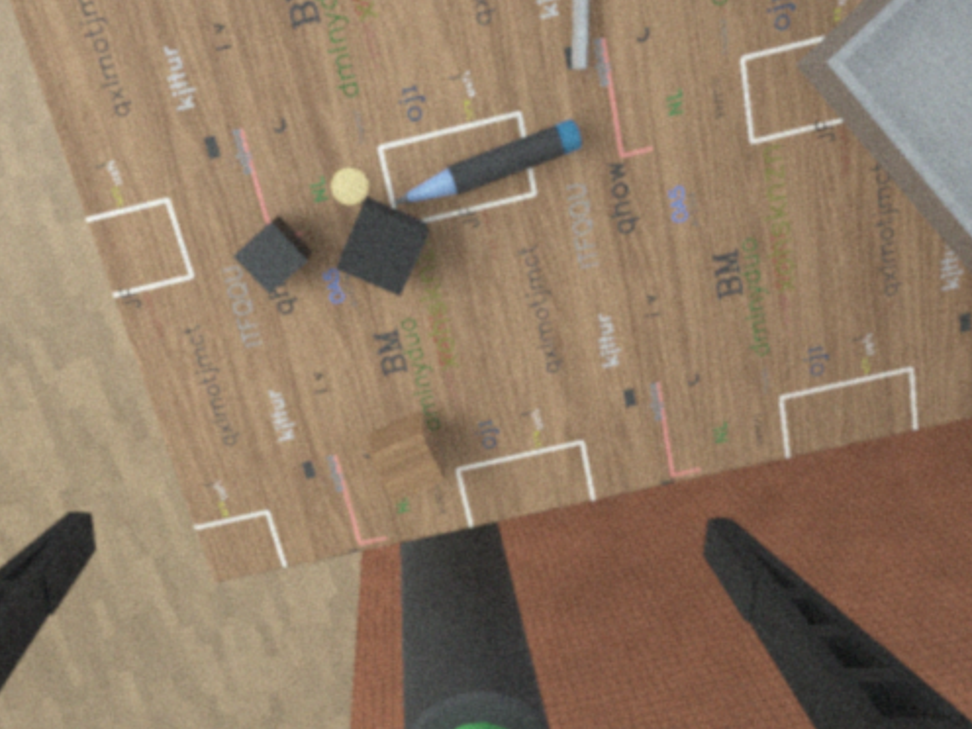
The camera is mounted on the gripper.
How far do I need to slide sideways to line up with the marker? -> right 4.8 cm
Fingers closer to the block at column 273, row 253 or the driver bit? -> the block
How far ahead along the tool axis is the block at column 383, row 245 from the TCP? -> 24.0 cm
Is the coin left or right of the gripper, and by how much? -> left 2.6 cm
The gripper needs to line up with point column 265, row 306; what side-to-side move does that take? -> left 7.2 cm
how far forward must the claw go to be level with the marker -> 25.9 cm
